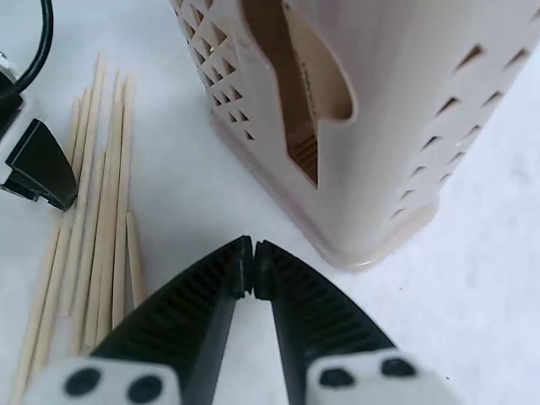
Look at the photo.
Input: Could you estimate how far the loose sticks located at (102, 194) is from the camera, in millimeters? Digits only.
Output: 223
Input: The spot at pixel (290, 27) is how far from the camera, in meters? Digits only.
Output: 0.102
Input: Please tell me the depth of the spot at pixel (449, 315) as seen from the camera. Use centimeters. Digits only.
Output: 17.5
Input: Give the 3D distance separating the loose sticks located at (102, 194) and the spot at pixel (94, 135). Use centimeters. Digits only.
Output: 4.9
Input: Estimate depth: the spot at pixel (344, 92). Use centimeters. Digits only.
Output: 9.5
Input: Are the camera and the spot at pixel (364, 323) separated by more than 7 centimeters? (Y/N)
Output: Y.
